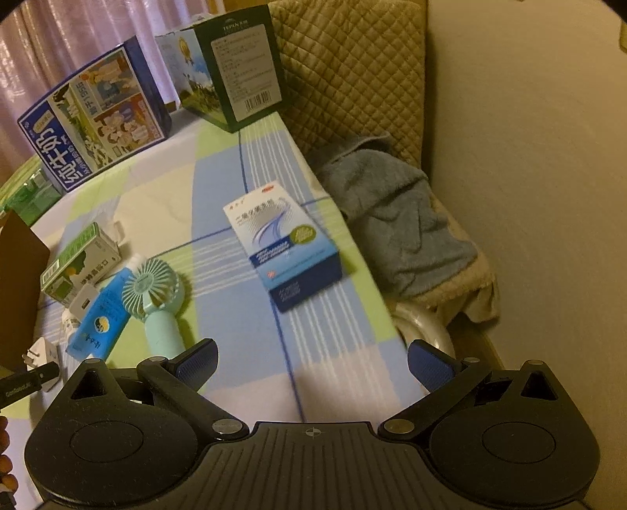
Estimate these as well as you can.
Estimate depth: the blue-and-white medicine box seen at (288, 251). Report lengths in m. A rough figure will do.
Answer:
Around 0.24 meters
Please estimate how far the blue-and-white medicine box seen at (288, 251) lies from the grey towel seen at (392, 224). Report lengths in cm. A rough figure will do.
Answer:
Around 46 centimeters
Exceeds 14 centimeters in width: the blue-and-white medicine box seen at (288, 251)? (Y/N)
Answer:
N
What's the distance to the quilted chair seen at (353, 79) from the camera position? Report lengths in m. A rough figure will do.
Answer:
Around 0.58 meters
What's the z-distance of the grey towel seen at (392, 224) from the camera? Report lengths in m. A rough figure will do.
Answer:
Around 0.64 meters
